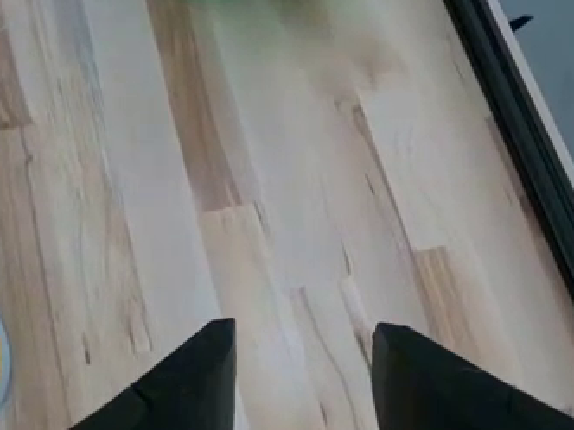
The camera's distance to point (123, 2) comes out to 40.9 centimetres.
The segment joining point (334, 418) and point (194, 28) has a length of 28.6 centimetres.
The camera's distance to point (547, 232) comes out to 39.2 centimetres.
Between point (123, 2) and point (339, 237), the distance is 23.2 centimetres.
In this image, the depth of point (484, 30) is roughly 43.2 centimetres.
Between point (484, 30) and point (547, 232), the distance is 15.7 centimetres.
